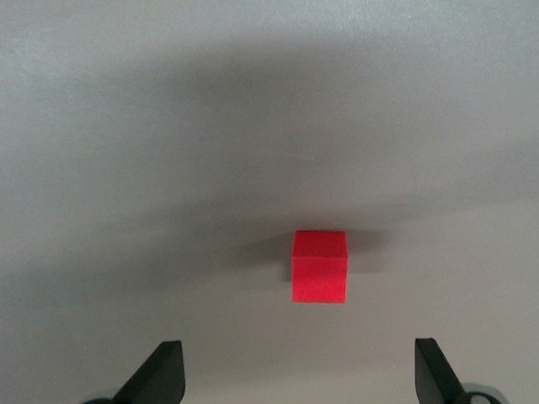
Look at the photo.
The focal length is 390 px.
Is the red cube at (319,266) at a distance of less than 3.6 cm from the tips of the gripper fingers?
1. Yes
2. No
2. No
